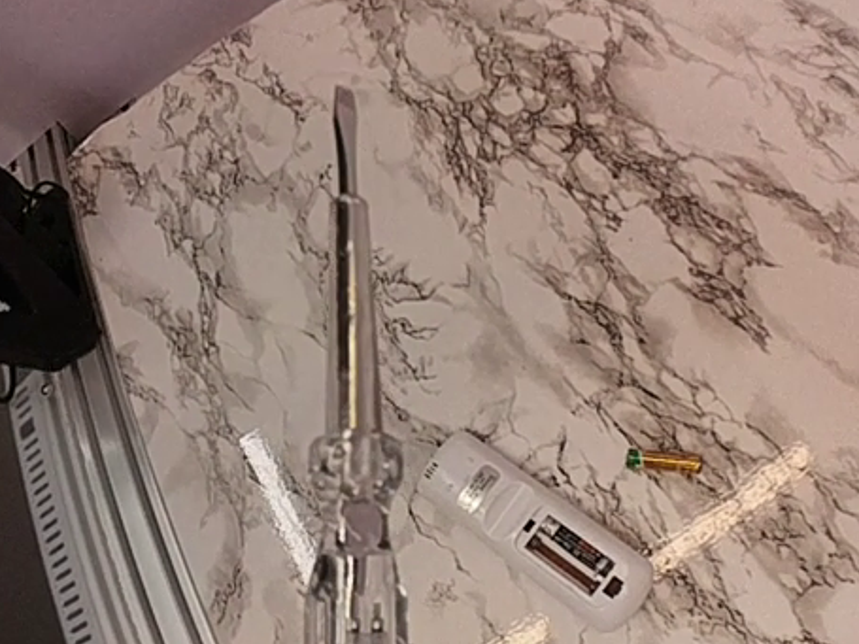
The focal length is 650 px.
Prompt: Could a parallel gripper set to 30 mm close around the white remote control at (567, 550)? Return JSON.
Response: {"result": false}

